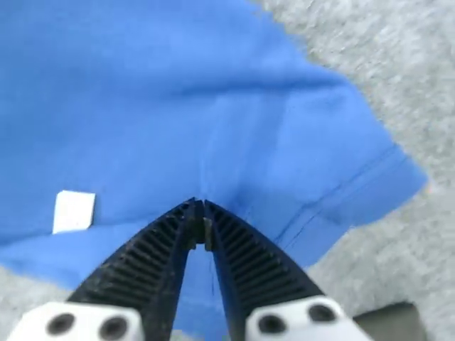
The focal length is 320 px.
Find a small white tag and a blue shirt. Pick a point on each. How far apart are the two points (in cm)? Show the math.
Small white tag: pixel (75, 210), depth ≈ 15.5 cm
Blue shirt: pixel (178, 106), depth ≈ 13.5 cm
Gap in the image plane ≈ 7.0 cm
Depth gap = 15.5 - 13.5 = 2.0 cm
Total distance = √(gap in the image plane² + depth gap²) = √(7.0² + 2.0²) = 7.3 cm
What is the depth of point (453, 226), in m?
0.17
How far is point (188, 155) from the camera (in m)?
0.14
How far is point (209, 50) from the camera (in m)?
0.13
